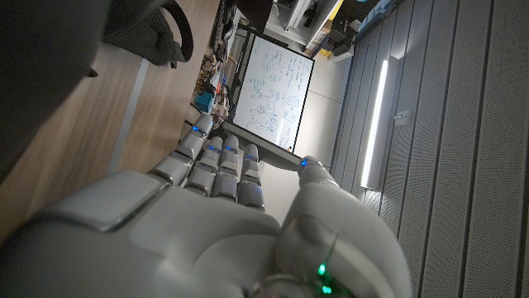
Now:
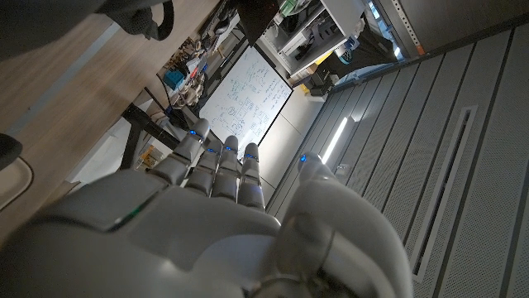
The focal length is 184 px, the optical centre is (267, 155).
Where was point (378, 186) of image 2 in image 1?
[459, 119]
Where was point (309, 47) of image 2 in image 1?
[316, 6]
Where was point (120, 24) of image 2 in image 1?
[148, 58]
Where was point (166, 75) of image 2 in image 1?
[197, 101]
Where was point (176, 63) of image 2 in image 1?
[201, 85]
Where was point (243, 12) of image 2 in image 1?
[242, 4]
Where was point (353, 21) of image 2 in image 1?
out of view
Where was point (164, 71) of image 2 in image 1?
[195, 98]
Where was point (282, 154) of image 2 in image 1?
[324, 130]
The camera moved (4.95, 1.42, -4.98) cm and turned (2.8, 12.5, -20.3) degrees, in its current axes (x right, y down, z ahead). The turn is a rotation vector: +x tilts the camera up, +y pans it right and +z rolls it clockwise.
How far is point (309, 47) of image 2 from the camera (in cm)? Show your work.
Same point in image 1: (316, 6)
Lens distortion: small, but non-square pixels can throw off triangulation
Estimated depth ~ 234.5 cm
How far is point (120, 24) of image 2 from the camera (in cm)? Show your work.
Same point in image 1: (148, 58)
Lens distortion: small, but non-square pixels can throw off triangulation
Estimated depth ~ 21.8 cm
